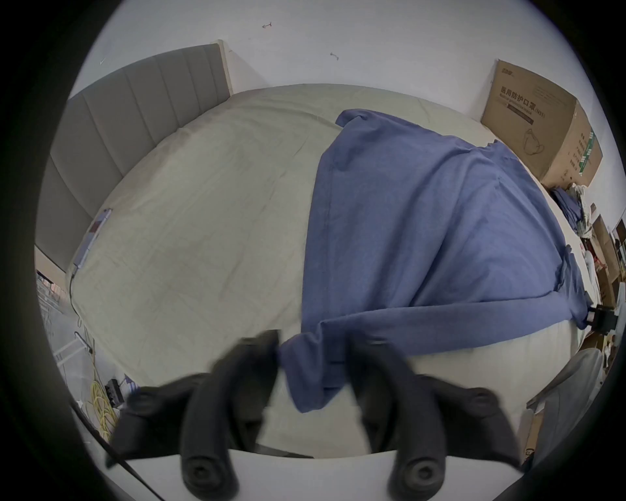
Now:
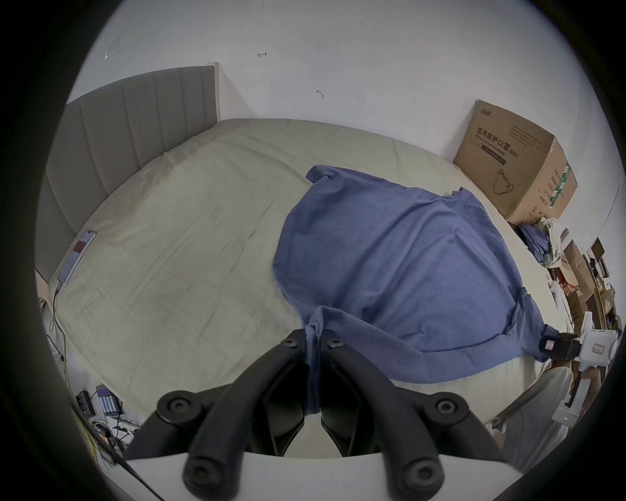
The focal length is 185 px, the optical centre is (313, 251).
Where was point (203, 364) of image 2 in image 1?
[226, 324]
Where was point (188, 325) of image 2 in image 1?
[209, 276]
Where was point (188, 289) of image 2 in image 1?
[210, 237]
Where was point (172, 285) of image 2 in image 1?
[191, 236]
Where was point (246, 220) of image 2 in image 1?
[275, 162]
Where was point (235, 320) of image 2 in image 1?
[269, 265]
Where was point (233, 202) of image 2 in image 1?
[258, 150]
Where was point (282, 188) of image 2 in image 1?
[311, 134]
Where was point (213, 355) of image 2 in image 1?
[240, 310]
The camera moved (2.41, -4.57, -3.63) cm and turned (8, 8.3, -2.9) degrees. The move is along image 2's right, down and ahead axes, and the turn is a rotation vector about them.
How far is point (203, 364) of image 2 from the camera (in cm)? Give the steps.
Same point in image 1: (226, 324)
Lens distortion: too large to triangulate
Depth by eye ≈ 14.3 cm
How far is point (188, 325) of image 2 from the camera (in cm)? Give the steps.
Same point in image 1: (209, 276)
Lens distortion: too large to triangulate
Depth by eye ≈ 16.7 cm
